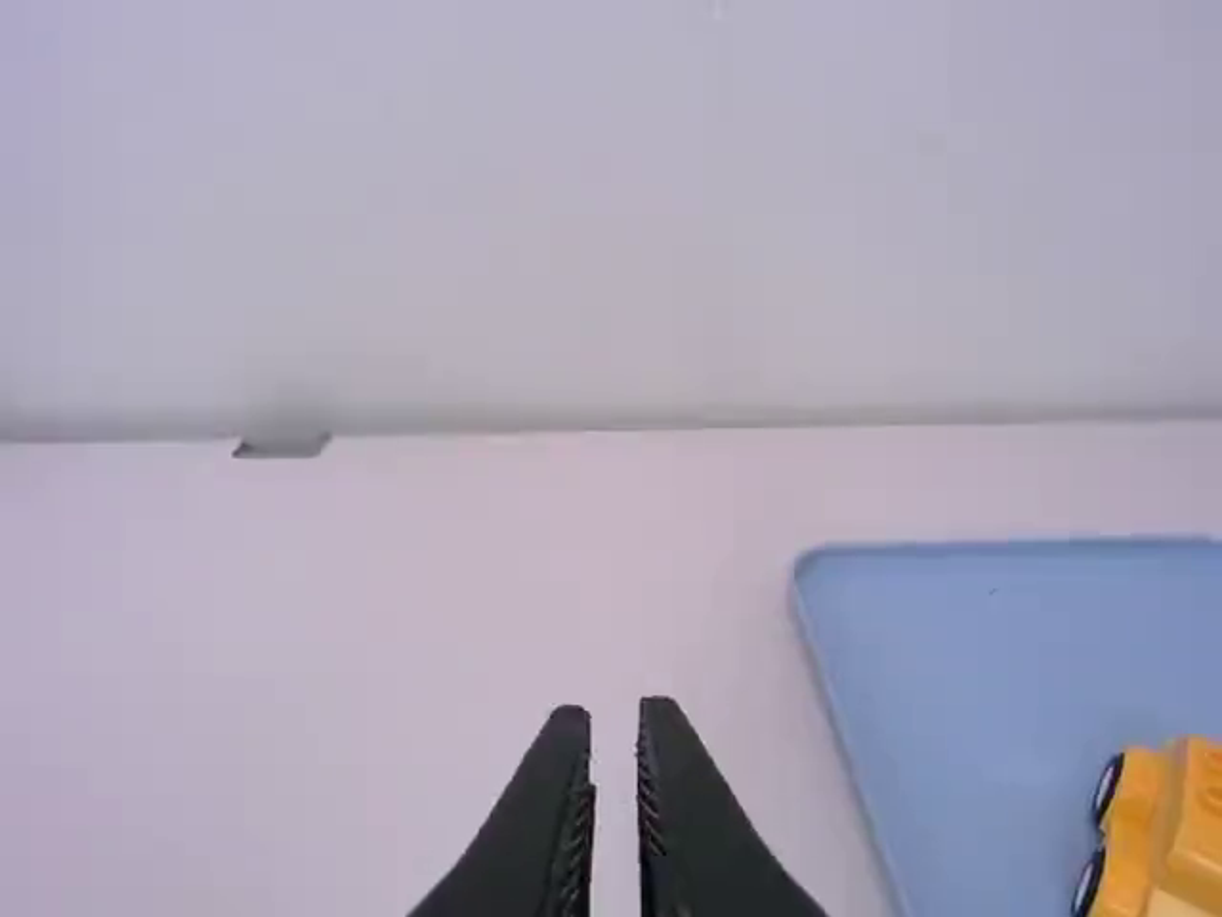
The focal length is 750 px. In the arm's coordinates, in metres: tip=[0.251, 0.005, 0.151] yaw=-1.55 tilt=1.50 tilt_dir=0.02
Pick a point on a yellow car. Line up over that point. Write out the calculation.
Yellow car: at (1159, 831)
Where the gripper would land: below the image
Offset right in the image ≈ 0.183 m
Offset up in the image ≈ 0.092 m
Image right, in the arm's axes = (cos(yaw), sin(yaw)) = (cos(-1.55), sin(-1.55)) = (0.021, -1.000)
Image up, in the arm's axes = (-sin(yaw), cos(yaw)) = (1.000, 0.021)
Move = offset right * image right + offset up * image up = 0.183 * (0.021, -1.000) + 0.092 * (1.000, 0.021) = (0.096, -0.181) m
New position = tip + move = (0.251, 0.005) + (0.096, -0.181) = (0.347, -0.176) m
Length of the move = sqrt(0.096^2 + (-0.181)^2) = 0.205 m
Lined up before the move (within 0.02 m)? 0.205 >= 0.02, so no
